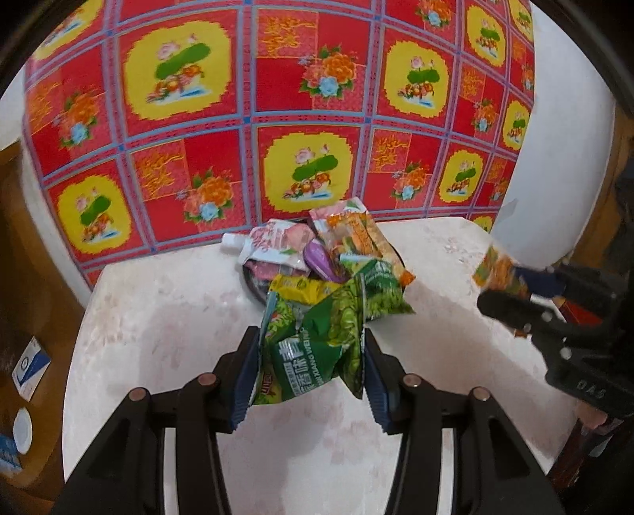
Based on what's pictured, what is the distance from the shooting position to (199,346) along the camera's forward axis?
192 mm

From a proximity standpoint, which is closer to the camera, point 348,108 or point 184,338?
point 184,338

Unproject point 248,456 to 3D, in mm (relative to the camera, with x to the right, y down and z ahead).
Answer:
(-40, 130, 127)

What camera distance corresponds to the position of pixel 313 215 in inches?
11.29

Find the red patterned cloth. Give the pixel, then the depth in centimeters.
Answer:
(317, 119), 24.1 centimeters

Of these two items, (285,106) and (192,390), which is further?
(285,106)

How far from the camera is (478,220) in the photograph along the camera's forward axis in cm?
45.3

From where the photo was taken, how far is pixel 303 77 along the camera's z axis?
0.660 feet

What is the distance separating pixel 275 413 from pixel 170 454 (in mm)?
90

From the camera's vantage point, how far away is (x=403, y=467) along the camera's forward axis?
41mm

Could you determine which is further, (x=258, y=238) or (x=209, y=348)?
(x=258, y=238)

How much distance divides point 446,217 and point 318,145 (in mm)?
280

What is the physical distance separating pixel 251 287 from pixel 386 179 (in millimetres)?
246

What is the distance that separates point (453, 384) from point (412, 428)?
162 mm

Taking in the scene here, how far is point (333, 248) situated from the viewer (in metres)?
0.228

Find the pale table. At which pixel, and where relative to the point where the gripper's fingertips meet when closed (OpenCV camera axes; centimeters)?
(159, 317), offset (-14.9, 1.4, 7.9)

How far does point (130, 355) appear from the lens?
173 mm

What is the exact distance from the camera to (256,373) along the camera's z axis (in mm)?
97

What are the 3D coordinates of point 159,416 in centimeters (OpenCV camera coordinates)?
(-5.0, 5.0, 6.0)
